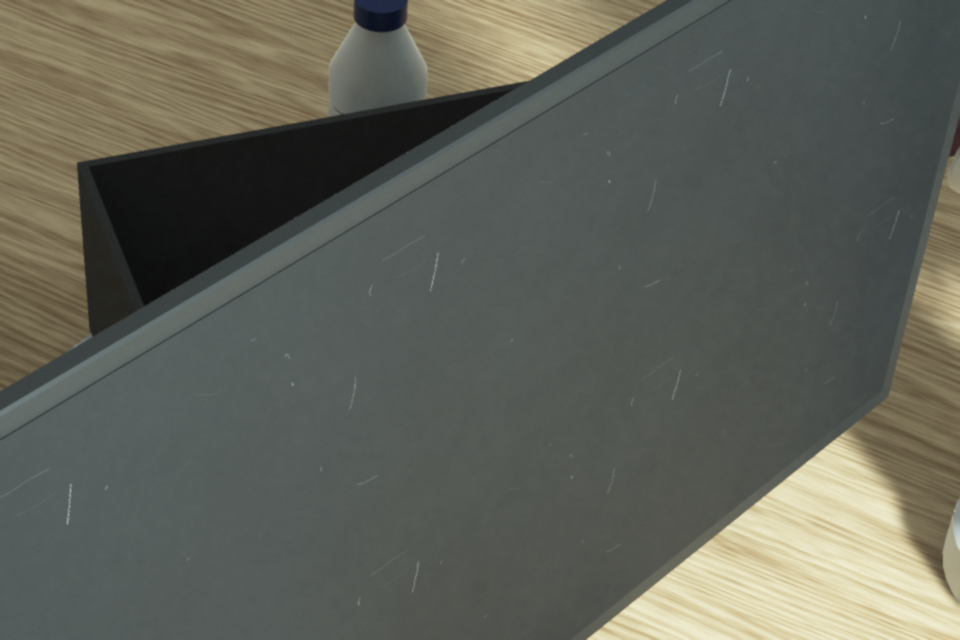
What's the length of the vector from pixel 394,462 to pixel 861,70? Answer in a sentence. The real-world distance between pixel 394,462 and pixel 861,70 is approximately 26.3 cm.
Going by depth from the camera, is pixel 861,70 the nearer one relative to pixel 96,177? Write 1 for yes and 0 for no. 1
How far does pixel 682,514 lie from the point of view of this shot? Answer in a sentence. Pixel 682,514 lies at roughly 101.2 cm from the camera.
